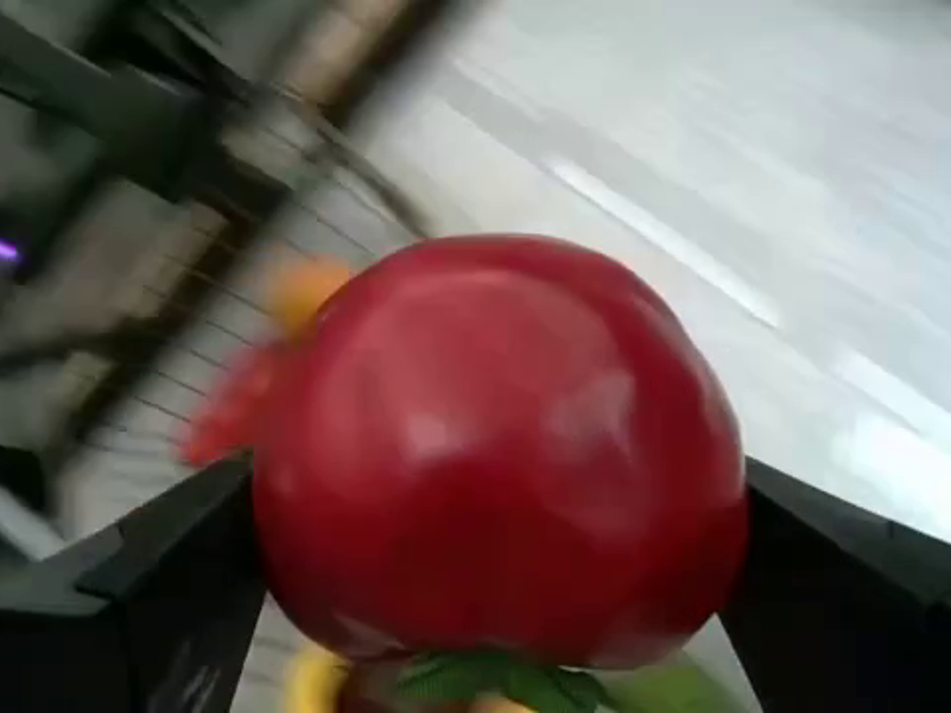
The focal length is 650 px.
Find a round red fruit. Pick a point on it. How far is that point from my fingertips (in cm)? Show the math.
Where the fingertips would meet: at (484, 474), depth ≈ 10.9 cm
Round red fruit: at (502, 446), depth ≈ 7.2 cm
Ahead = object depth − fingertip depth = 7.2 − 10.9 = -3.7 cm
Right of the fingertips ≈ -0.2 cm
Down from the fingertips ≈ -0.9 cm
Distance = √(ahead² + right² + down²) = √((-3.7)² + (-0.2)² + (-0.9)²) = 3.8 cm
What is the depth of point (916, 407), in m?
0.253
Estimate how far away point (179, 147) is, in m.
0.520
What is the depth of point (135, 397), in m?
0.623
